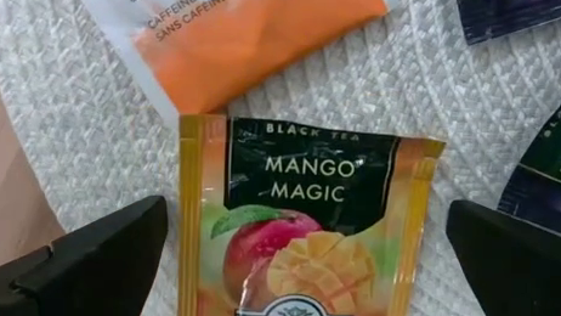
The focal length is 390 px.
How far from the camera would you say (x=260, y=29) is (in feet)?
0.291

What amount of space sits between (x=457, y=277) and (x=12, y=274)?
10.2 centimetres

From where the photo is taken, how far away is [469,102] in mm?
93

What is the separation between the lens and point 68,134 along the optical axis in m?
0.098

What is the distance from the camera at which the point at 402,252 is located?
0.336 ft

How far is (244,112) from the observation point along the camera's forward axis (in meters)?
0.095

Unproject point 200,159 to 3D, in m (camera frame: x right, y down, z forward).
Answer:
(-0.019, 0.000, 0.096)

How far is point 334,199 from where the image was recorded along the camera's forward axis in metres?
0.098

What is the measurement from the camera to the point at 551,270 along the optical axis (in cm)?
7.4

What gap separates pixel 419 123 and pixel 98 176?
8.1 cm

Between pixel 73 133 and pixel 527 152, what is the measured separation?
0.369 feet

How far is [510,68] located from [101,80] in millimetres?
97

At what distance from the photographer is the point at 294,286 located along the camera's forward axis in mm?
103

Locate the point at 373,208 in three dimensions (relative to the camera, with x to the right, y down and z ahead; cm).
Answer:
(2.3, 1.3, 9.9)

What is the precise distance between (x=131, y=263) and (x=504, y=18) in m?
0.099

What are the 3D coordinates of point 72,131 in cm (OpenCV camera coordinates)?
(-5.2, -0.7, 9.7)

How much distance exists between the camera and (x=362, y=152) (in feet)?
0.313
